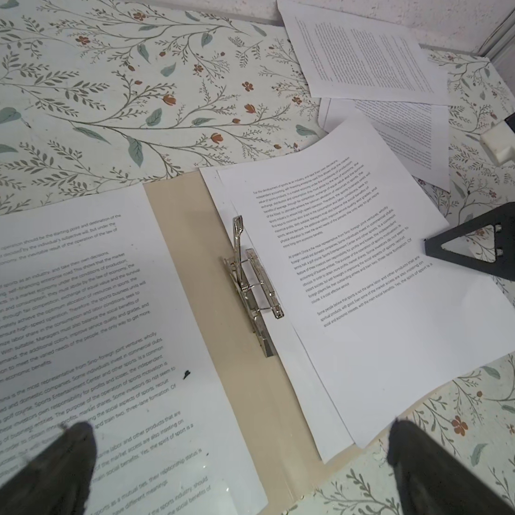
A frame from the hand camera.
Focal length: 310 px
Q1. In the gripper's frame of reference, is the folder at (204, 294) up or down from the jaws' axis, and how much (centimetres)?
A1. For the arm to point straight at the folder at (204, 294), its up/down shift in gripper coordinates is 7.3 cm down.

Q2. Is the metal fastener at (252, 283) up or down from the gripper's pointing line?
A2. The gripper should go down.

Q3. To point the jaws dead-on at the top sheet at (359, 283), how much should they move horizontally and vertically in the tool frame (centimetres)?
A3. It's 13.1 cm to the right and 9.2 cm down.

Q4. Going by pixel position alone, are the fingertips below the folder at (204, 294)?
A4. Yes.

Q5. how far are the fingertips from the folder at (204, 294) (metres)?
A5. Something like 0.211 m.

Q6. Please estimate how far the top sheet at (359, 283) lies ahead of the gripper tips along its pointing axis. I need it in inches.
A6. Still 9.6 in.

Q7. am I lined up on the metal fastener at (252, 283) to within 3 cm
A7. no

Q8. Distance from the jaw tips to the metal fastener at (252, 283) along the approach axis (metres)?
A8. It's 0.207 m.

